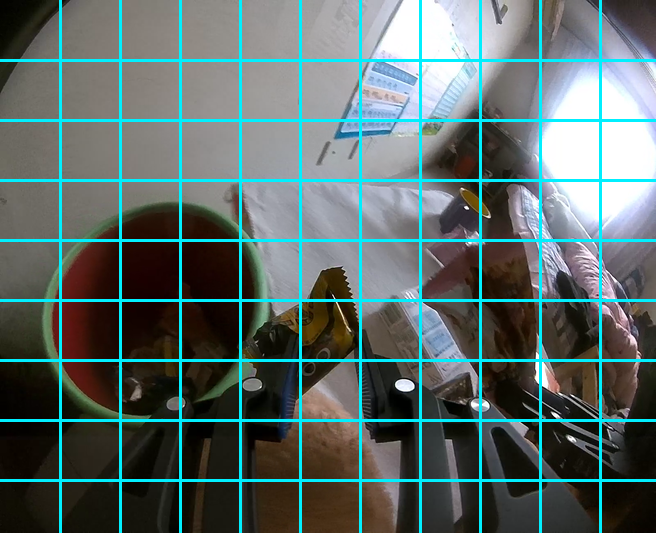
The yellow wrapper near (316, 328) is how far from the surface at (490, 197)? approx 2673 millimetres
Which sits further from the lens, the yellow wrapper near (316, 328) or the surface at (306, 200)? Farther: the surface at (306, 200)
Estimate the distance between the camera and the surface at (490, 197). Around 2068 millimetres.
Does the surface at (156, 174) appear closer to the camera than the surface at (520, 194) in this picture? yes
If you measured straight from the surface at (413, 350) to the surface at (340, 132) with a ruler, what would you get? Roughly 662 millimetres.
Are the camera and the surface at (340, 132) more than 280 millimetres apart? yes
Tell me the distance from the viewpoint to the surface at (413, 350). 256 millimetres from the camera.
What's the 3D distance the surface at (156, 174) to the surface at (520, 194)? It's about 1987 millimetres.
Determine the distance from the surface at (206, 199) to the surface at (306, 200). approx 260 millimetres
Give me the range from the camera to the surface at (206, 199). Roughly 478 millimetres from the viewpoint.
